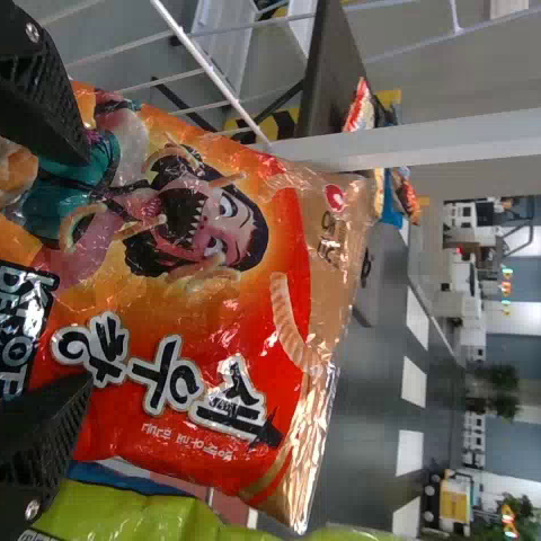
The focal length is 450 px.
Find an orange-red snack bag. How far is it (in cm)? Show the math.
Pixel: (182, 267)
Opposite edges: (90, 459), (182, 123)
Apparent size = sqrt((182 - 90)^2 + (459 - 123)^2) = 348 px
Real size ≈ 13.7 cm
Depth = focal length * real size / apparent size = 450 * 13.7 / 348 = 17.7 cm
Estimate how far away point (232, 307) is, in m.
0.175
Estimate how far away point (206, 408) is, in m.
0.164
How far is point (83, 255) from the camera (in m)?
0.162
